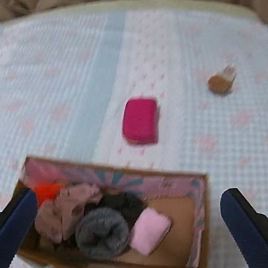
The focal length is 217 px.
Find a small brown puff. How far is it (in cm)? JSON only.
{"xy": [221, 80], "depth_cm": 45.8}
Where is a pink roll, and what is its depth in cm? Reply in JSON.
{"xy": [150, 232], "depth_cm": 31.7}
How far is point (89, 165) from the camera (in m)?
0.333
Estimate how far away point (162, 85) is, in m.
0.520
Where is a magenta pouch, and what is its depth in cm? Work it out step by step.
Position in the image: (140, 120)
Edges: (140, 97), (140, 145)
Size in pixels = 145 - 97 = 48 px
Real size ≈ 10.1 cm
Depth = focal length × real size / size in pixels = 217 × 10.1 / 48 = 45.7 cm
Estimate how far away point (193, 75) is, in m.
0.525
